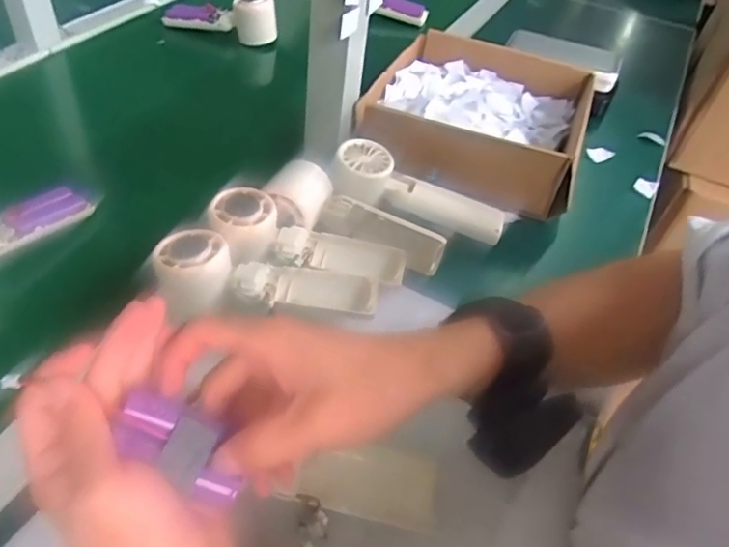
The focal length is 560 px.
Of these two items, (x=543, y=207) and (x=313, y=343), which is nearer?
(x=313, y=343)

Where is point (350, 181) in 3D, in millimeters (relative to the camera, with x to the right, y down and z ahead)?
(-14, -83, 508)

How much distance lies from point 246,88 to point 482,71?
0.34 meters

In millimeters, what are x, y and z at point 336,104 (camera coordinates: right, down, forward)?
(-27, -157, 525)

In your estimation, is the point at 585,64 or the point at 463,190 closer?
the point at 463,190

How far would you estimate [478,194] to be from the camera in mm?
558

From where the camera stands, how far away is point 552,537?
346mm

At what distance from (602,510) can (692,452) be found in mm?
66

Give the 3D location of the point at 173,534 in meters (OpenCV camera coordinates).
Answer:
(-0.078, 0.107, 0.225)

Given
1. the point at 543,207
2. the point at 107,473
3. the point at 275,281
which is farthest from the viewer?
the point at 543,207

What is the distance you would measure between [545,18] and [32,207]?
917 millimetres

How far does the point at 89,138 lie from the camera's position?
30.75 inches

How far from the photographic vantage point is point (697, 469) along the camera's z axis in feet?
0.86

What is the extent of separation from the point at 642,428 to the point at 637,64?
3.041 feet

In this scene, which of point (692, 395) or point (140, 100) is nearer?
point (692, 395)

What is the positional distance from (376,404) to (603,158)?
515 millimetres

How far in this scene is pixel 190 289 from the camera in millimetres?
396

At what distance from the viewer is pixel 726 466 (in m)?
0.25

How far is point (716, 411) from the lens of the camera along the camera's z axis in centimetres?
27.3

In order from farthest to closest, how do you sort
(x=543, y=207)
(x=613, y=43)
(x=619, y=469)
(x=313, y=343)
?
(x=613, y=43)
(x=543, y=207)
(x=619, y=469)
(x=313, y=343)

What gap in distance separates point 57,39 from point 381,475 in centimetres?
68.2

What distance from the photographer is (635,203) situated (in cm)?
60.0

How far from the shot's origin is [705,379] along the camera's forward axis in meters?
0.29
